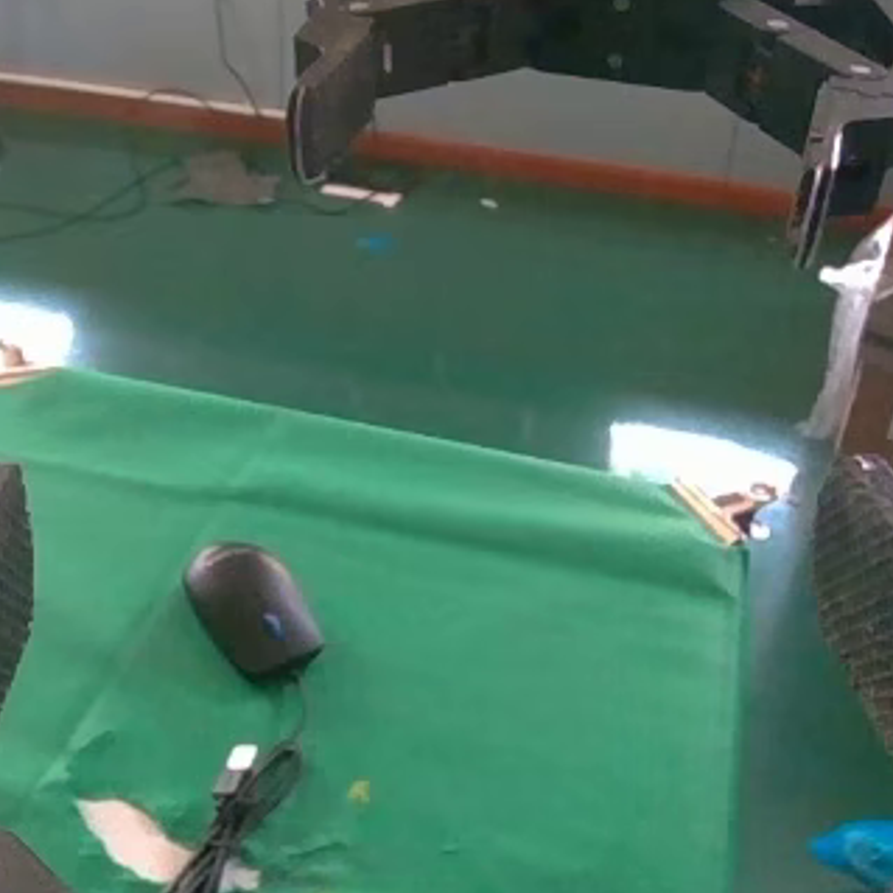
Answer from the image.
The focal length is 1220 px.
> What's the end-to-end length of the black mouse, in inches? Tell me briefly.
Lengthwise, the black mouse comes in at around 3.6 in.
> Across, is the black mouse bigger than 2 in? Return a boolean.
true
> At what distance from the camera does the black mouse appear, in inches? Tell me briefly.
Along the camera's viewing axis, the black mouse is 27.5 in out.
